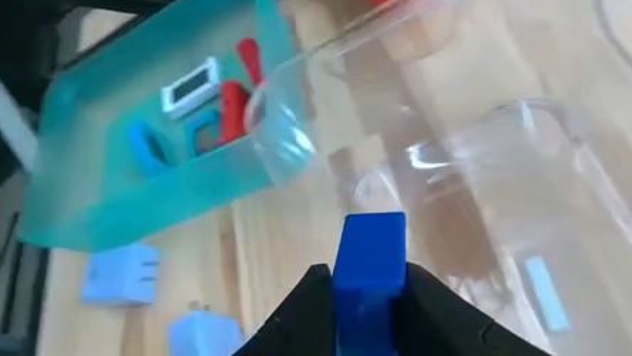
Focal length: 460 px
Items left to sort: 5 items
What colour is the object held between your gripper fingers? Dark blue
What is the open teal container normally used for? Holding or storing items
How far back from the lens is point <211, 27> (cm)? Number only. 45.0
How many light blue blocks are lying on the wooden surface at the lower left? Two
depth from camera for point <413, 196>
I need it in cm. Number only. 29.8
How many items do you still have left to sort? 5 items
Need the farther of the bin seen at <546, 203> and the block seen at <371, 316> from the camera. bin
